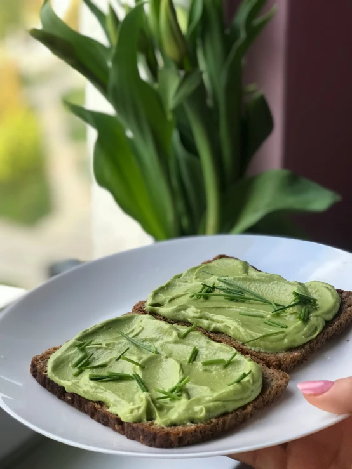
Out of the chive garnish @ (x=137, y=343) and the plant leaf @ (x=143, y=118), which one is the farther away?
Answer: The plant leaf, I'd say.
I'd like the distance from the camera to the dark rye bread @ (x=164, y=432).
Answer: It's 0.339 m away.
